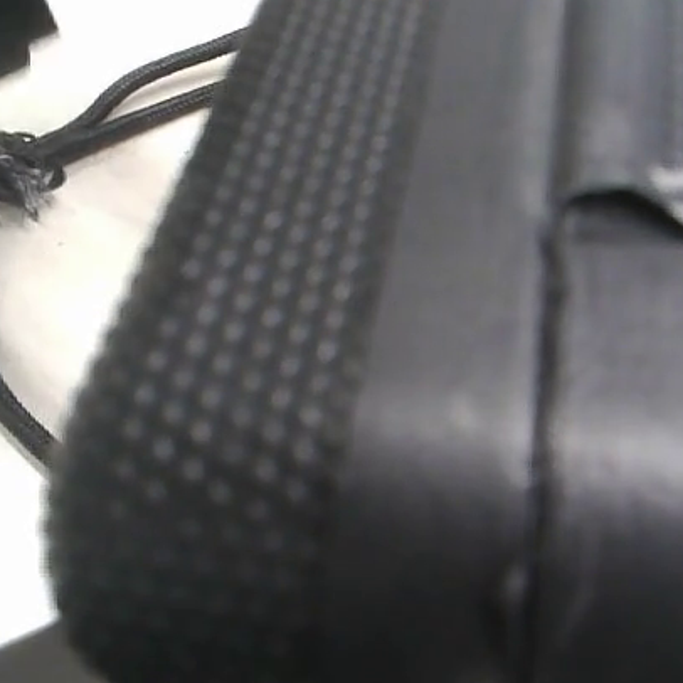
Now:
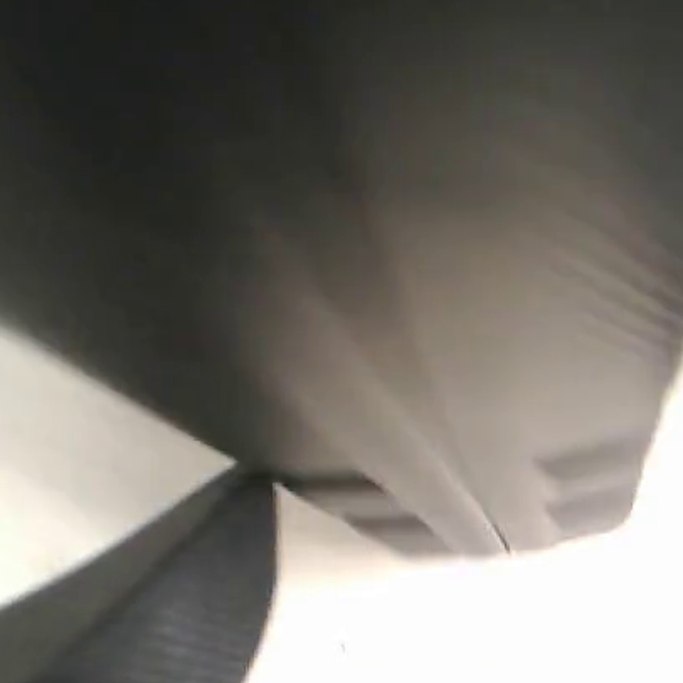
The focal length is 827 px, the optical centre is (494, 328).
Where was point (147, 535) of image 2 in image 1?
on the gripper
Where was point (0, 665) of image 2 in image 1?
on the gripper
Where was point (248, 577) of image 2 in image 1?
on the gripper
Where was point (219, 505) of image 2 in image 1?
on the gripper
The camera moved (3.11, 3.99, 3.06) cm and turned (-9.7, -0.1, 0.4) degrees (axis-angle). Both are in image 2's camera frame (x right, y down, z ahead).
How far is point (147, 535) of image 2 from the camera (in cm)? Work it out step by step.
Same point in image 1: it moves with the camera, so can't triangulate
Depth: about 9.2 cm
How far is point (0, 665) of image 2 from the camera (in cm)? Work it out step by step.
Same point in image 1: it moves with the camera, so can't triangulate
Depth: about 6.5 cm
